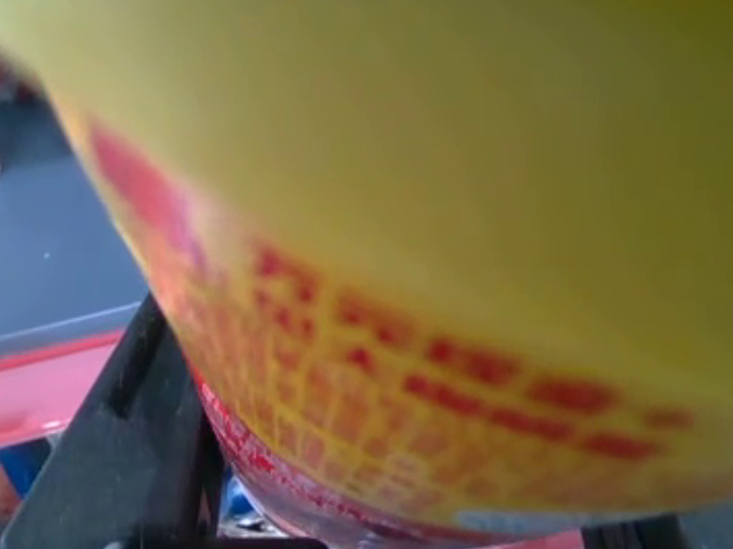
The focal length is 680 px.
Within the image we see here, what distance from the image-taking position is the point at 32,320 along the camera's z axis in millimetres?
296

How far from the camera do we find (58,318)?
0.975 feet

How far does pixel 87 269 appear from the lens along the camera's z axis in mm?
317

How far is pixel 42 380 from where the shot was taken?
0.284m

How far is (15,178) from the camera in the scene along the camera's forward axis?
1.183ft

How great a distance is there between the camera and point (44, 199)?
1.151ft

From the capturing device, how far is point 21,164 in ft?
1.215

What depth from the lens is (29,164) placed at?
370mm
